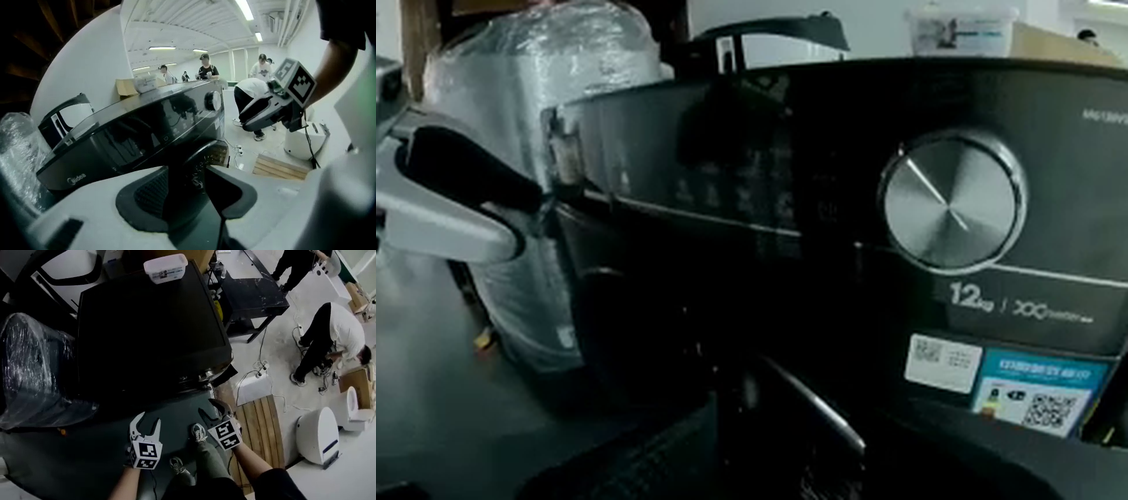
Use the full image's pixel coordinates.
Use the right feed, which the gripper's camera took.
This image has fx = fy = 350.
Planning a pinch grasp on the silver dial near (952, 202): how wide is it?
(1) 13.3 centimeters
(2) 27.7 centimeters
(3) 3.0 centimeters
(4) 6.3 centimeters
4
